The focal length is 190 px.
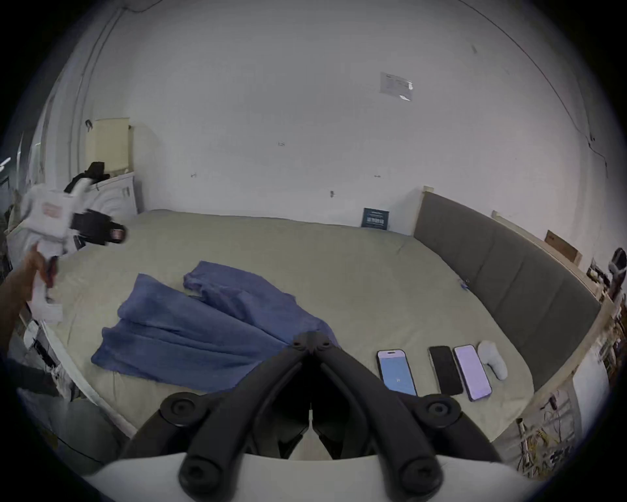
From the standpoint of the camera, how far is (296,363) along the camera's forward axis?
0.075 m

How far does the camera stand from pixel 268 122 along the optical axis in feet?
3.027

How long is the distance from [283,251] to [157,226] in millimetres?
822

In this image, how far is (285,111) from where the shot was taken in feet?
2.931

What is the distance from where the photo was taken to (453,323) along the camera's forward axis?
425 millimetres

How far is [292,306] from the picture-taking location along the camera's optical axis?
1.510 feet

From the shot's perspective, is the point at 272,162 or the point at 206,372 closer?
the point at 206,372

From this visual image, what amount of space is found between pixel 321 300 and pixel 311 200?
2.558 ft

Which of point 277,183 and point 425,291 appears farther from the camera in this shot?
point 277,183

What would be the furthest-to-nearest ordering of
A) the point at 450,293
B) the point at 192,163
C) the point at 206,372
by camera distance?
1. the point at 192,163
2. the point at 450,293
3. the point at 206,372

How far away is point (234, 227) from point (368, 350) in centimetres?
86.8

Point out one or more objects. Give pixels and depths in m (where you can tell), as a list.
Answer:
- grey headboard (508, 271)
- blue short-sleeved shirt (203, 330)
- olive-green bed (355, 271): 0.658 m

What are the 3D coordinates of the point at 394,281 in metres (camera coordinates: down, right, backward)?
(0.106, 0.287, -0.616)

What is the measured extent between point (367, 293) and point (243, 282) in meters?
0.377

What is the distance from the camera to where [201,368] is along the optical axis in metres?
0.261

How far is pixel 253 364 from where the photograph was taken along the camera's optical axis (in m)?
0.298

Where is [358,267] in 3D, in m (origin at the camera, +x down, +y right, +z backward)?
(0.062, 0.169, -0.684)

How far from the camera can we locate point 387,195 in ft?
3.642
